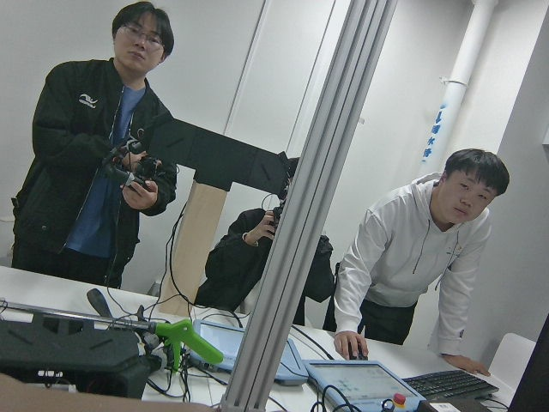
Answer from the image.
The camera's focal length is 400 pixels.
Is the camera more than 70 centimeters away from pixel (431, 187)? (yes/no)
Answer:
Yes.
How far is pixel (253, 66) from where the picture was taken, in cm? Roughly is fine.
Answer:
~231 centimeters.
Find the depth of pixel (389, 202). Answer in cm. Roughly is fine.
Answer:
~151 centimeters.
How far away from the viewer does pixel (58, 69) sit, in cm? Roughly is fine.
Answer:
~130 centimeters.
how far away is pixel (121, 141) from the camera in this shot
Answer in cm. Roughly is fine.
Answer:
~139 centimeters.
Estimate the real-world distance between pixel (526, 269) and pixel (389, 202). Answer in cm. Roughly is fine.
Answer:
~136 centimeters.
